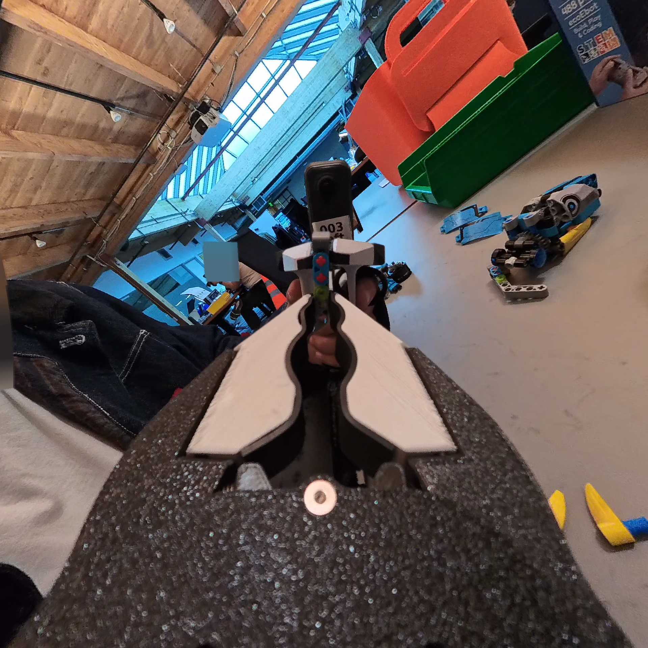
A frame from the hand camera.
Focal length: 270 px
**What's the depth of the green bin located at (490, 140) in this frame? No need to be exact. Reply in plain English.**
It's about 431 millimeters away.

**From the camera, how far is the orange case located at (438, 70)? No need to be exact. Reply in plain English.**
Close to 555 millimeters.

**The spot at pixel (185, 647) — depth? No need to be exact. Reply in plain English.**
36 millimeters or so.

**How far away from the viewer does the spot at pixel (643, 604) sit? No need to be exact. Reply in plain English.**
97 millimeters, roughly.

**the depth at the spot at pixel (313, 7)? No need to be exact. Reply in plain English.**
Estimated at 4832 millimeters.

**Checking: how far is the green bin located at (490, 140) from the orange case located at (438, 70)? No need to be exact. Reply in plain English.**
Around 261 millimeters, point to point.

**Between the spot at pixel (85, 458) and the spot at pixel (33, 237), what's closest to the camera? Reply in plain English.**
That would be the spot at pixel (85, 458).

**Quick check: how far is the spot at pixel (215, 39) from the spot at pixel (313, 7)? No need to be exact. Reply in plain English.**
It's about 2224 millimeters.

